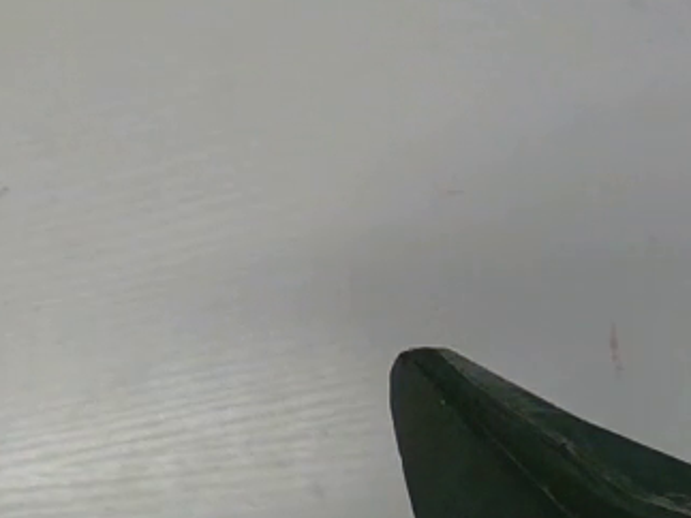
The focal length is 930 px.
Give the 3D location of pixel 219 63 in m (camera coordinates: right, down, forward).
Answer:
(-0.045, -0.069, 0.324)

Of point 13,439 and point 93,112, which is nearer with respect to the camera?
point 13,439

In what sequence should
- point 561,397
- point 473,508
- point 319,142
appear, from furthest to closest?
point 319,142, point 561,397, point 473,508

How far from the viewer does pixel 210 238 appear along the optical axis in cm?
30.4

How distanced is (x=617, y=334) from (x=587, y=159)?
0.181ft

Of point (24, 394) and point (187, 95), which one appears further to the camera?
point (187, 95)

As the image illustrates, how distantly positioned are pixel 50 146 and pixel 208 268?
0.076 m

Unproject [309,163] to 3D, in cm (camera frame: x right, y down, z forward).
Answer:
(-1.3, -3.2, 31.0)

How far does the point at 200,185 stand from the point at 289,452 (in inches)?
3.68

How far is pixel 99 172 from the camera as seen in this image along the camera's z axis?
1.030ft

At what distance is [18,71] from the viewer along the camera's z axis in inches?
12.92

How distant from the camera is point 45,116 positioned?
322 mm

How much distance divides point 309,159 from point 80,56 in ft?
0.313

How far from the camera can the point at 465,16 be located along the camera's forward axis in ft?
1.059

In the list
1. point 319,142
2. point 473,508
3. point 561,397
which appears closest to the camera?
point 473,508

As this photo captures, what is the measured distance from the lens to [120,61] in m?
0.326

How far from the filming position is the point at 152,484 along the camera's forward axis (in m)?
0.282

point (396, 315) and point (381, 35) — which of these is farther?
point (381, 35)

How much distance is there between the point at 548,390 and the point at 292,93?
0.125 metres

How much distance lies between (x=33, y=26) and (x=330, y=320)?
0.524 ft

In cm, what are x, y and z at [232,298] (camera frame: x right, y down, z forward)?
(-3.7, 1.3, 29.8)

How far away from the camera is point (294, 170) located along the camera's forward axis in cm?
31.0

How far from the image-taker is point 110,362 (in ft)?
0.964
